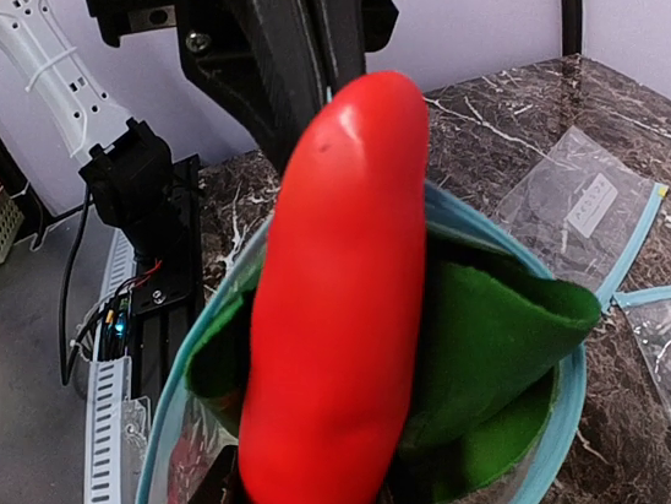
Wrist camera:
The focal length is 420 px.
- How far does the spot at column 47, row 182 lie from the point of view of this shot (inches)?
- 22.1 inches
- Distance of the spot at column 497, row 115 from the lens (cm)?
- 51.7 centimeters
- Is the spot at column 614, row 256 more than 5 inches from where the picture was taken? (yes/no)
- Yes
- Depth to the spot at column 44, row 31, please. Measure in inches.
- 11.0 inches
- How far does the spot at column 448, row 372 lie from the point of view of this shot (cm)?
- 7.0 centimeters
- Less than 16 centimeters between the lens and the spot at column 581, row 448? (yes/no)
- No
